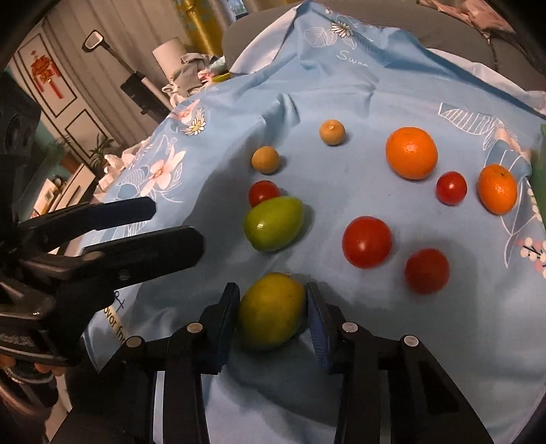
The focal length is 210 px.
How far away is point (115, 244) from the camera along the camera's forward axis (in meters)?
0.06

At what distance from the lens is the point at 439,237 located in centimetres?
11.3

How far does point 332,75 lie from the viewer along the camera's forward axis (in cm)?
23.7

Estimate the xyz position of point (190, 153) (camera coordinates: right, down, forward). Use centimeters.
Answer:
(-11.0, -10.9, 25.7)

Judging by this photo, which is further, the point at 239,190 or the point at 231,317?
the point at 239,190

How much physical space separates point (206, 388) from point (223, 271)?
84mm

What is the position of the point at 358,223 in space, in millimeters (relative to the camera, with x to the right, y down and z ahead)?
(50, -6, 115)

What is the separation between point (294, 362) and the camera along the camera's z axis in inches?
3.91

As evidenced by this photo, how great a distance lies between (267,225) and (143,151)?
370mm

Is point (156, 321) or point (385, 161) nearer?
point (156, 321)

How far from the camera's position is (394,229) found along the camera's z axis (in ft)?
0.42

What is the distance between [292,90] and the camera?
0.28 meters

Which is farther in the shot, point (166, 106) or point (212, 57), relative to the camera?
point (166, 106)

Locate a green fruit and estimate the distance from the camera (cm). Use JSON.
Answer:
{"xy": [273, 223], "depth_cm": 13.0}

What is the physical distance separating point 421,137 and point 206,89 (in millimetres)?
527

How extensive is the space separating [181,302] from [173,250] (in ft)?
0.22

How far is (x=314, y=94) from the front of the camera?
213 mm

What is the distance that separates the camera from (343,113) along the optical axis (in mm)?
206

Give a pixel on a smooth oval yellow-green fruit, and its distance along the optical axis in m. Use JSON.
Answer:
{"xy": [271, 310], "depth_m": 0.098}
